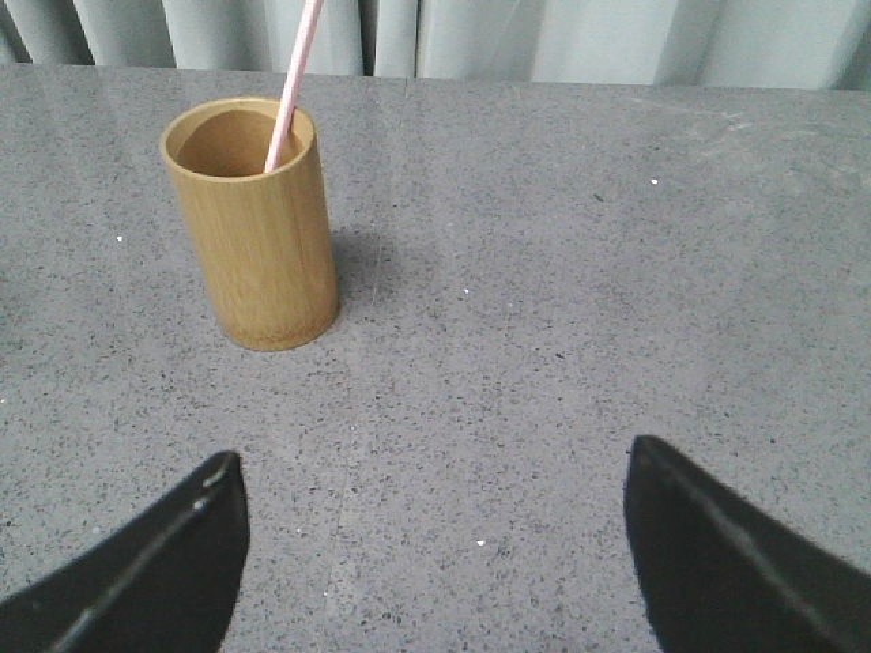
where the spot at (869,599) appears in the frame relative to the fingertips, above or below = below
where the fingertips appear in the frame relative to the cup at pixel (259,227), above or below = below
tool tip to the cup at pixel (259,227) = 25.3 cm
